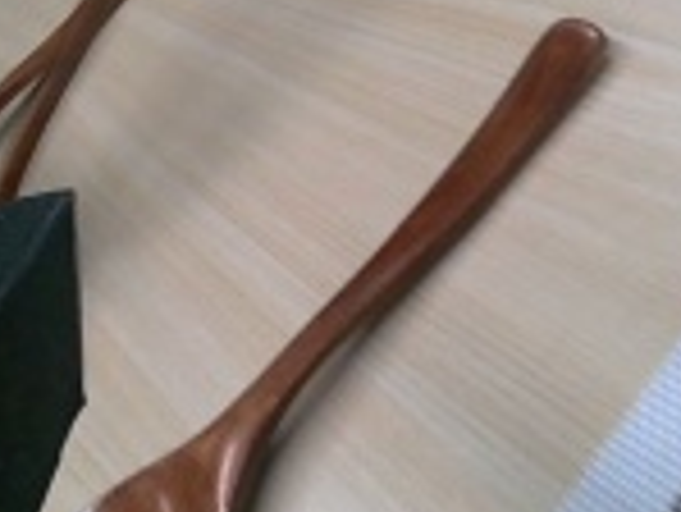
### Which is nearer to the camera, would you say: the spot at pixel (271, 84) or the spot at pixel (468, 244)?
the spot at pixel (468, 244)

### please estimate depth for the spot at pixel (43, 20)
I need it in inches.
approx. 14.4 inches

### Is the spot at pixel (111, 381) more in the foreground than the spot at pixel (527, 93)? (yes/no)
no

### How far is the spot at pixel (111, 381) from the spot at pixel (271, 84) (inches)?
approx. 3.5 inches

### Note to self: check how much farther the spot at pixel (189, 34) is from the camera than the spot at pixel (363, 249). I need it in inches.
approx. 3.4 inches

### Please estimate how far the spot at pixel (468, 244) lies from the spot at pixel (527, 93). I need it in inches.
approx. 1.3 inches

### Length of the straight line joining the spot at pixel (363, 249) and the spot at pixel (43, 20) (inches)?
approx. 8.3 inches

